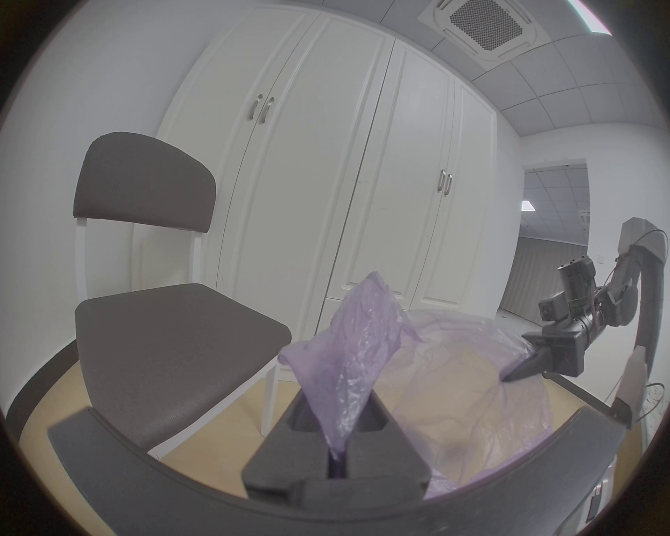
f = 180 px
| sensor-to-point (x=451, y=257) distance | 78.2 cm |
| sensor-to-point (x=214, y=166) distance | 48.8 cm |
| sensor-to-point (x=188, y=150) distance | 44.8 cm |
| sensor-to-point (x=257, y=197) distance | 54.6 cm |
